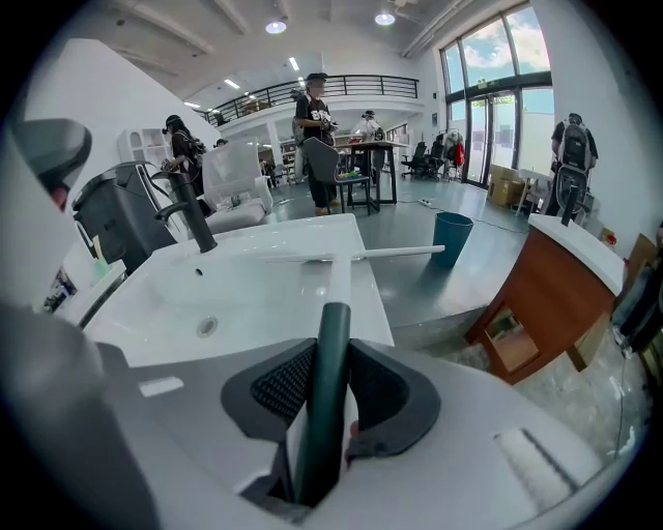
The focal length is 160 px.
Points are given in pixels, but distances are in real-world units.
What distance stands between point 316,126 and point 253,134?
17.141ft

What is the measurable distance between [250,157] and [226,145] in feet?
0.765

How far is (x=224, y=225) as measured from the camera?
27.85 inches

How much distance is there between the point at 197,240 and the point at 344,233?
1.073ft

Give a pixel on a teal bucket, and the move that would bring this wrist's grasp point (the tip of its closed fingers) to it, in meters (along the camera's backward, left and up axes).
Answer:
[452,239], offset (-0.616, -0.653, 0.171)

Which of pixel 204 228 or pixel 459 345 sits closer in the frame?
pixel 204 228

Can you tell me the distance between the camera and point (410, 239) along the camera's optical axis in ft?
3.725

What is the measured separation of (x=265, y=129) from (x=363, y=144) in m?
5.293

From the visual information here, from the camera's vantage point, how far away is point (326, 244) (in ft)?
0.794

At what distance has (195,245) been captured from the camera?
33.5 centimetres

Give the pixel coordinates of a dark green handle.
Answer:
(329,383)

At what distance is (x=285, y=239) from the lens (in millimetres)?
269

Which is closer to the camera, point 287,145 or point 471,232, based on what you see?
point 471,232

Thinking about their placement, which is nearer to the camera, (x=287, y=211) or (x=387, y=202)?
(x=387, y=202)

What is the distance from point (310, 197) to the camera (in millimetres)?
2819

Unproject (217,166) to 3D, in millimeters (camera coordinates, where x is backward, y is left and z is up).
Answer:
(-830, 811, 664)

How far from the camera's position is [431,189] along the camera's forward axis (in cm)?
250.5

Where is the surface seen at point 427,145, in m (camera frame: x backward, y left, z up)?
(-3.868, -3.023, 3.744)

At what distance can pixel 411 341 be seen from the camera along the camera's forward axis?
0.680 metres

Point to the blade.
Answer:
(352,255)
